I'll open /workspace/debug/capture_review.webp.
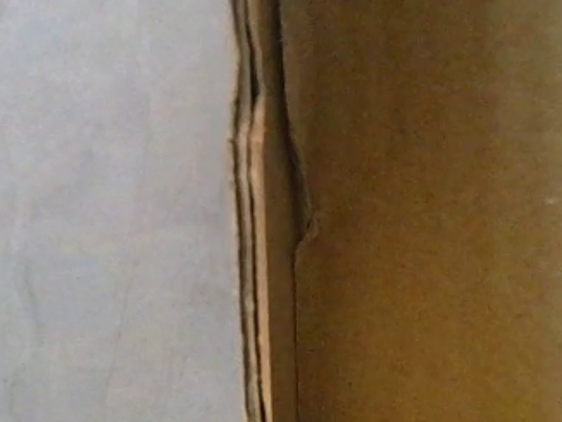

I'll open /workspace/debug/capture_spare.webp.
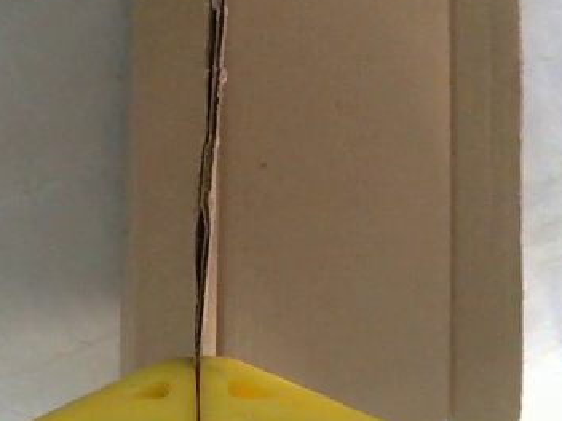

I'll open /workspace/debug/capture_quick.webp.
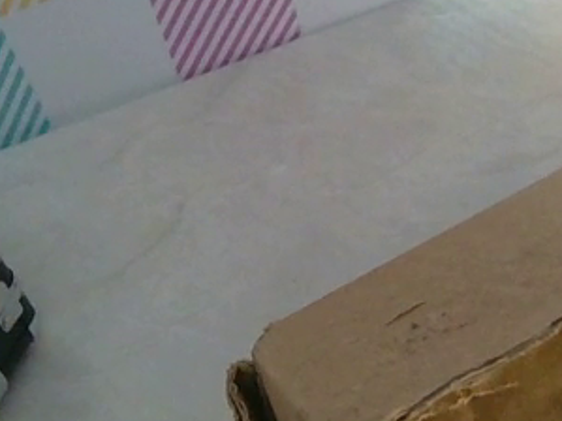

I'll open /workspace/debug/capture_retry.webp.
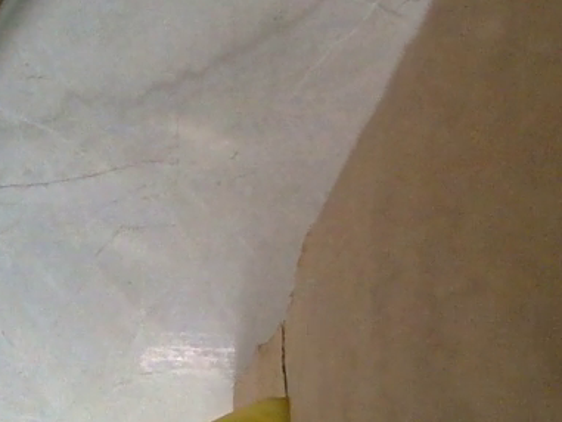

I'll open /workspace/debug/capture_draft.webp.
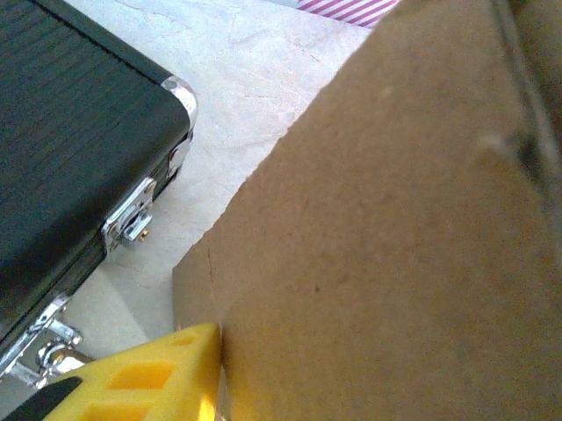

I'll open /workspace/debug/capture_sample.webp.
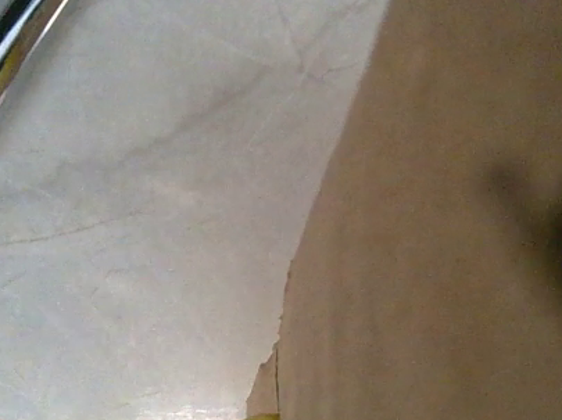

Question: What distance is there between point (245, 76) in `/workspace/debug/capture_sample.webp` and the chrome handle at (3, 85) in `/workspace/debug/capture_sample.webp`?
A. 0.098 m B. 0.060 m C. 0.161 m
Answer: B

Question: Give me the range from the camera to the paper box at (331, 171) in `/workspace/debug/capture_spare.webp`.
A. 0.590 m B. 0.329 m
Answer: B

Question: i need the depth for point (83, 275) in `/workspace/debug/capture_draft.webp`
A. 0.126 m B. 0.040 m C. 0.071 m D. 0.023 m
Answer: A

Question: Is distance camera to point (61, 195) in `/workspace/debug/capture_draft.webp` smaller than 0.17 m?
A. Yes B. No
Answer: A

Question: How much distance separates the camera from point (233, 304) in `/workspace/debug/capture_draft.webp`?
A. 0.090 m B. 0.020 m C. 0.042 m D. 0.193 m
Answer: A

